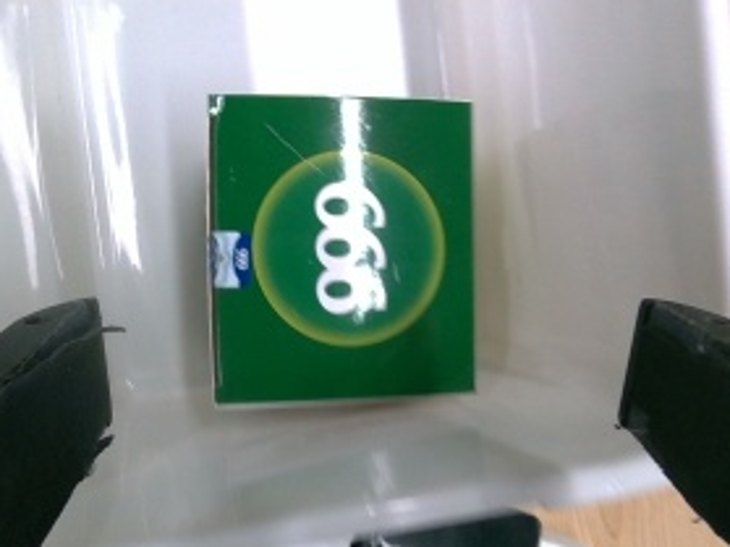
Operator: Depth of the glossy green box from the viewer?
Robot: Measured from the camera, the glossy green box is 16 cm away.
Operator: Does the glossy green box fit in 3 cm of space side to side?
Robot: no
